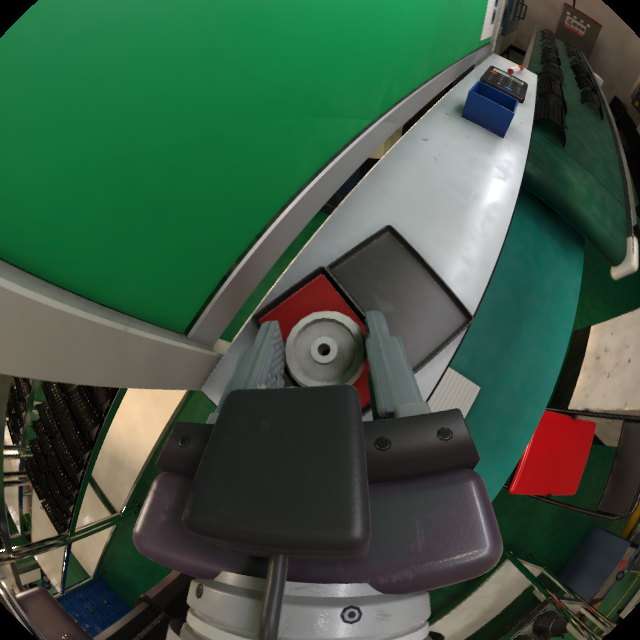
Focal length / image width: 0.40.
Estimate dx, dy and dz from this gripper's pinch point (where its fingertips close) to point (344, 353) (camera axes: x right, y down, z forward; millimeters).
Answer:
(13, 11, -3)

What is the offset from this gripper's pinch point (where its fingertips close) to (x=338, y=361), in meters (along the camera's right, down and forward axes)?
(0.009, 0.016, -0.003)

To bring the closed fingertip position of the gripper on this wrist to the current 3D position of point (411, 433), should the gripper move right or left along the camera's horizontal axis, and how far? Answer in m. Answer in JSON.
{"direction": "right", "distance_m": 0.023}

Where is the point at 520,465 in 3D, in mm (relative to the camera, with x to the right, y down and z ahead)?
(743, 539, 638)

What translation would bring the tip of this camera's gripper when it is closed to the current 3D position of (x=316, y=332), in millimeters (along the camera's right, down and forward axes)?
(-4, -2, 4)

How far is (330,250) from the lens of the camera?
21.9cm

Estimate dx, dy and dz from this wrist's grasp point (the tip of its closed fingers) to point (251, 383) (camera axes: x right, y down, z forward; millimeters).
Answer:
(-32, 18, -52)

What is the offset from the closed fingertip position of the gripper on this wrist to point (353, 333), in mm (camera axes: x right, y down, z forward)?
(18, -1, -5)

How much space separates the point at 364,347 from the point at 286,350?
0.155 feet

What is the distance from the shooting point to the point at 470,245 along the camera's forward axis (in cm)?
20.5

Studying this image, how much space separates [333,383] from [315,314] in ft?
0.144

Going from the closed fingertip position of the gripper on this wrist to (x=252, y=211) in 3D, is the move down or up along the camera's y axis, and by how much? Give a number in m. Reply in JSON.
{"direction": "up", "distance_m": 0.083}

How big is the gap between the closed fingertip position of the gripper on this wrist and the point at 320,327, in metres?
0.007

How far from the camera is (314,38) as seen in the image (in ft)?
0.285

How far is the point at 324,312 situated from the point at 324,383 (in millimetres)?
44

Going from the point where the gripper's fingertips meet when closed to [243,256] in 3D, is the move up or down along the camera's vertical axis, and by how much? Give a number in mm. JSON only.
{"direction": "up", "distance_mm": 56}

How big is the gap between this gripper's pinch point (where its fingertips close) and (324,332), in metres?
0.003

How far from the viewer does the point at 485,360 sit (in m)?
0.469

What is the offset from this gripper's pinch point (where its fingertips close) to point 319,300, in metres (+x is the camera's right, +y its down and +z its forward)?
(-0.003, -0.024, 0.036)

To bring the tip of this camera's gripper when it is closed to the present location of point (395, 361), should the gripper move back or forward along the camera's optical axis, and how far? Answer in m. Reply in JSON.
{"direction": "back", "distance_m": 0.053}
